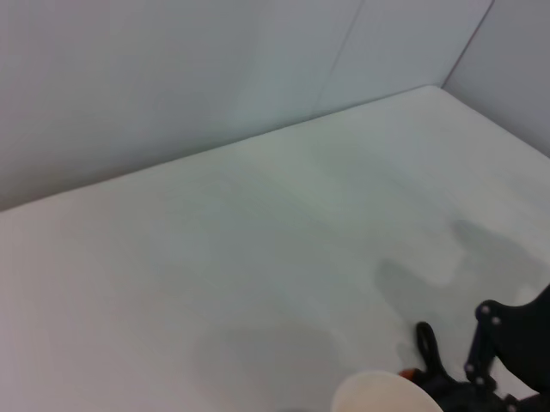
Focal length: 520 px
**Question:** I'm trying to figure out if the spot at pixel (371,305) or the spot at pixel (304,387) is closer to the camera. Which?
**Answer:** the spot at pixel (304,387)

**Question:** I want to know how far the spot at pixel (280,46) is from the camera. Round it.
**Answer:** 0.52 metres

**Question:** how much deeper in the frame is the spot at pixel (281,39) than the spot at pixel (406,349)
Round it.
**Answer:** 0.09 metres

